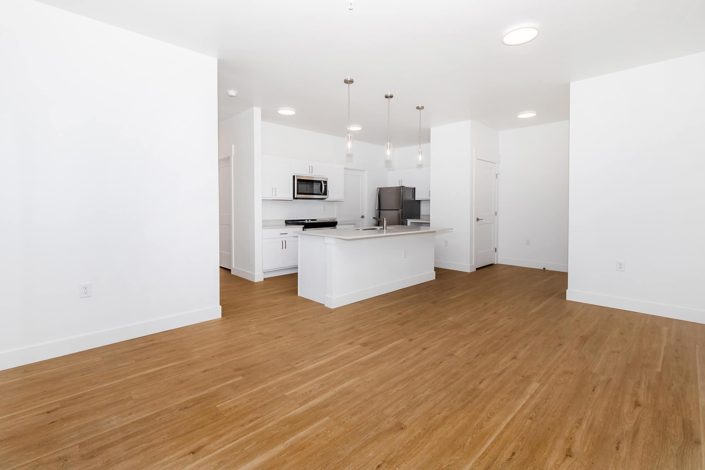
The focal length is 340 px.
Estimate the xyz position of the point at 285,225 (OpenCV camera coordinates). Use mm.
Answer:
(-1191, -163, 5930)

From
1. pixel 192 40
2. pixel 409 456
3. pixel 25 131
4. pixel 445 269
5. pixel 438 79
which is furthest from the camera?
pixel 445 269

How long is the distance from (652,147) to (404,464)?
4072 mm

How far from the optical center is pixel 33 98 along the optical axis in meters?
2.46

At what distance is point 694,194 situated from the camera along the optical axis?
3.35 m

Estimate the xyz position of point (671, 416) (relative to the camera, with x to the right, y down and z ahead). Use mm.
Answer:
(1775, 1010, 1869)

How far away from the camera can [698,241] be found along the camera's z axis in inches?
131

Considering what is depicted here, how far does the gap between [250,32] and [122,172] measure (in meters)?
1.62

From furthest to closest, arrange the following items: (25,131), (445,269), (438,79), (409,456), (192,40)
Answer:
(445,269), (438,79), (192,40), (25,131), (409,456)

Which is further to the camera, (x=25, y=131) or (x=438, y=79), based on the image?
(x=438, y=79)

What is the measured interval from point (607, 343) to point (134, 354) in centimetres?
390

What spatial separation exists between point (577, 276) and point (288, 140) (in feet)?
16.2

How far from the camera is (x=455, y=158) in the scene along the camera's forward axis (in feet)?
19.4

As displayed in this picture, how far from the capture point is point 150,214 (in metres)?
3.02

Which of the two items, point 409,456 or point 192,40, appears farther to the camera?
point 192,40

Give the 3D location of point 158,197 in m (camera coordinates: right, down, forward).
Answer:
(-1.77, -0.34, 3.06)

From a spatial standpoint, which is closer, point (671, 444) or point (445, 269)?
point (671, 444)

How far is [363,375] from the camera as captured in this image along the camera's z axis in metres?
2.32

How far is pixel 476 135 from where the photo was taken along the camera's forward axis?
5.85m

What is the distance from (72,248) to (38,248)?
0.66 ft

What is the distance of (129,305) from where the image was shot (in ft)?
9.62

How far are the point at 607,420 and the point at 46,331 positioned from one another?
3.81m

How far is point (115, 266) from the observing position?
2.85 metres
